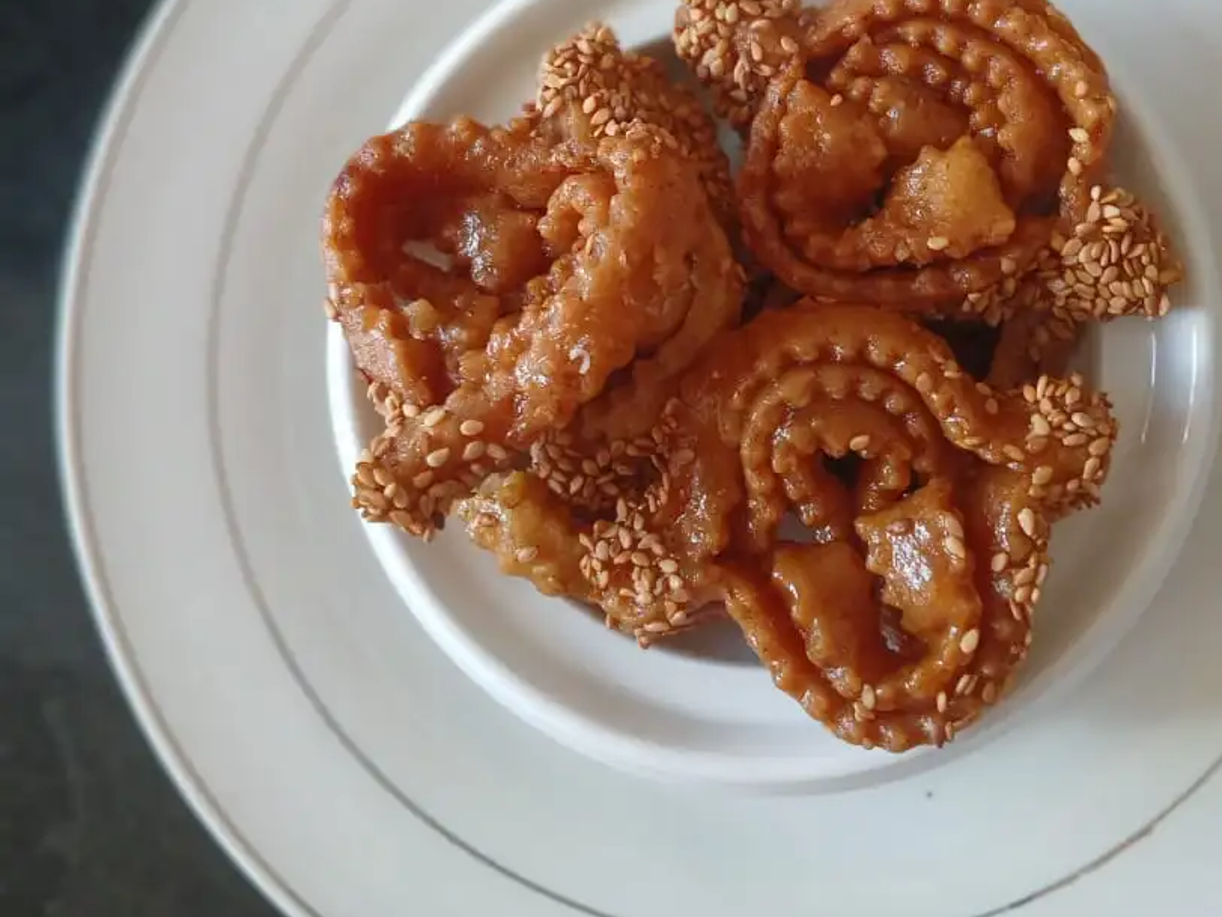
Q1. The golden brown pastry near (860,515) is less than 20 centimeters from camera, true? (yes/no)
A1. no

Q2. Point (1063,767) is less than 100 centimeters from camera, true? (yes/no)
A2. yes

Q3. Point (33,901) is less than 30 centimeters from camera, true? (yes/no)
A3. no

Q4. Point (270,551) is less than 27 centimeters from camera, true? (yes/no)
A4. no

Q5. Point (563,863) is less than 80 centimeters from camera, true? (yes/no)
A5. yes

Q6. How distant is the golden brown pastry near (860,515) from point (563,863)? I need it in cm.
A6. 11.5

